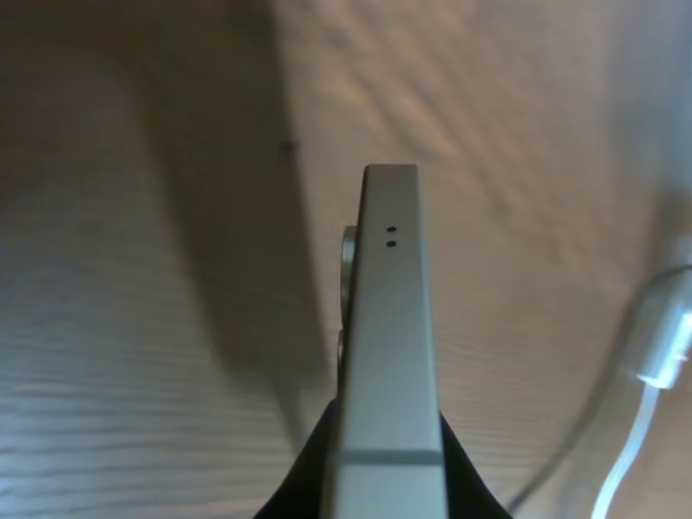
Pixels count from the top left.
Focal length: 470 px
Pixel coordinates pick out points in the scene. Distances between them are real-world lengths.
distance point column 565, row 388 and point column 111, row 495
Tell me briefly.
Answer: About 37.3 cm, straight-line.
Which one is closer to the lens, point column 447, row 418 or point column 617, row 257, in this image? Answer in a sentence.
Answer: Point column 447, row 418 sits closer.
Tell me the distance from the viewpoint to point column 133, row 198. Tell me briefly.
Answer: Close to 13.5 cm.
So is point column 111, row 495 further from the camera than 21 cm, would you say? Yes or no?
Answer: No.
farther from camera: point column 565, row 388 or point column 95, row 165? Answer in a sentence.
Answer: Point column 565, row 388 is the farther one.
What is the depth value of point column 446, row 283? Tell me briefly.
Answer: Somewhere near 23.9 cm.
